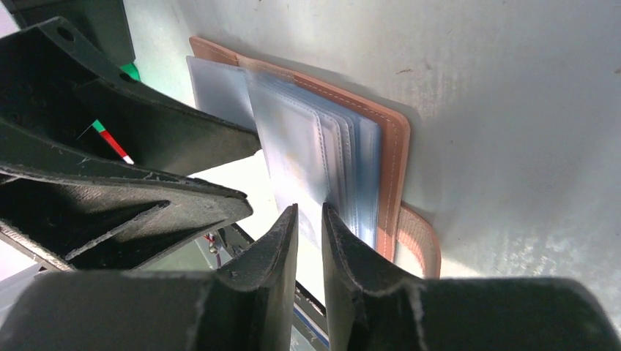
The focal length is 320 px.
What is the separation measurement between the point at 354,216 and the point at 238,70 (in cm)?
9.4

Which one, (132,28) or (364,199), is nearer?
(364,199)

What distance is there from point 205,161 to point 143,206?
0.059 meters

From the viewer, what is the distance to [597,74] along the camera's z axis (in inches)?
2.41

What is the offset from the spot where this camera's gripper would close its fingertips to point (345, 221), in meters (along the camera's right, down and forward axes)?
(0.017, 0.004, -0.002)

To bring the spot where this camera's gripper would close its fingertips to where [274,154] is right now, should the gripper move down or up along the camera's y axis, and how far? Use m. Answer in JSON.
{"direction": "up", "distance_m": 0.028}

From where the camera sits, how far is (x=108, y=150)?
18.7 centimetres

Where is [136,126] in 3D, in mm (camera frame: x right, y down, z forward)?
(-99, -27, 177)

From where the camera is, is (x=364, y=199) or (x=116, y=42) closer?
(x=364, y=199)

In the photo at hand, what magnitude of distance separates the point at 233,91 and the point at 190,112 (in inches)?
1.03

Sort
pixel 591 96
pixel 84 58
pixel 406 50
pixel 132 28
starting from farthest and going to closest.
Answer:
pixel 132 28
pixel 84 58
pixel 406 50
pixel 591 96

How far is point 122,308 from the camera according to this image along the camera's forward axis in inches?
1.22

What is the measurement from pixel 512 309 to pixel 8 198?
0.162 m

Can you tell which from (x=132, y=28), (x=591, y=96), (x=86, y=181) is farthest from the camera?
(x=132, y=28)

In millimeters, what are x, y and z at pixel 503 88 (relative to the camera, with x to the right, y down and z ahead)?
(46, -21, 76)

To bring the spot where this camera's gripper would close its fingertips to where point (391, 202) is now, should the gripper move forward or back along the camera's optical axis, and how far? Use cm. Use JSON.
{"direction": "back", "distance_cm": 2.4}

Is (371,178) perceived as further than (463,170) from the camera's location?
Yes

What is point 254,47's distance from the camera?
5.96 inches

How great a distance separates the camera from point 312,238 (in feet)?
0.619

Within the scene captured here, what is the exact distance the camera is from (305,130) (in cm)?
13.4

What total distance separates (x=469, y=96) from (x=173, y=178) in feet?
0.381

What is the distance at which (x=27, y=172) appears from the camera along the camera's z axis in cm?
11.0

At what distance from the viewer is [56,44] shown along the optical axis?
15.0cm

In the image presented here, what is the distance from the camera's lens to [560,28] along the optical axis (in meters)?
0.062

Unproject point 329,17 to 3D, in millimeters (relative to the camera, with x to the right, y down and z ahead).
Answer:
(5, -53, 106)

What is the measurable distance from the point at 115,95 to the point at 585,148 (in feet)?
0.635

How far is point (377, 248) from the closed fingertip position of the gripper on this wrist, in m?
0.037
